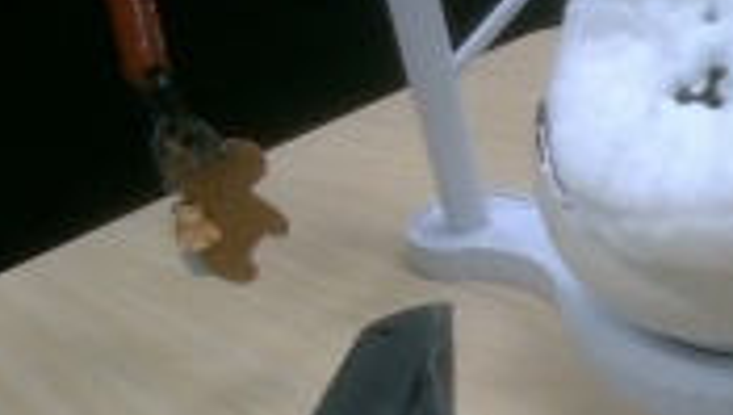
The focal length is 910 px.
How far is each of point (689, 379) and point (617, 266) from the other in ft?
0.167

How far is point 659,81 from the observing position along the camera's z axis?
255 millimetres

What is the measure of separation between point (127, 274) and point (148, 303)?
0.041 m

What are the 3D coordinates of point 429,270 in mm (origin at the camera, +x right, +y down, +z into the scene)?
(28, 28, 401)

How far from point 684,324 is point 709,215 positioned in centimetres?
6.0

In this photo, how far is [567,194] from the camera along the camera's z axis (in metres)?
0.266

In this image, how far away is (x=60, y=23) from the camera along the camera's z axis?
890 millimetres

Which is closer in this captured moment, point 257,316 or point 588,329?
point 588,329

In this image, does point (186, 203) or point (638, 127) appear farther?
point (186, 203)

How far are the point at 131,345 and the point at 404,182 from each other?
0.170m

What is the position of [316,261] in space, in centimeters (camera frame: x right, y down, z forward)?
(-2.2, 2.7, 44.7)

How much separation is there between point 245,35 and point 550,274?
0.707 metres

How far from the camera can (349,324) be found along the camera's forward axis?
0.385 metres

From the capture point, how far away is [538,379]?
31.6 centimetres

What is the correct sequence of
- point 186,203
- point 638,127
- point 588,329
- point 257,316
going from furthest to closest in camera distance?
point 257,316
point 186,203
point 588,329
point 638,127

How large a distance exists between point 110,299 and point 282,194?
4.51 inches

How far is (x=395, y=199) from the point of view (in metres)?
0.489

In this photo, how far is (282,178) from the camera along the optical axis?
55.7 centimetres

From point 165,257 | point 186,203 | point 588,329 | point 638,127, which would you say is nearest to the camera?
point 638,127

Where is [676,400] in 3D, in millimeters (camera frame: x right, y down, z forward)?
(98, 61, 274)

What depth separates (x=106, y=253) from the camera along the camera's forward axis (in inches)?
20.31

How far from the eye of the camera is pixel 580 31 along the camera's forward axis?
0.293 meters
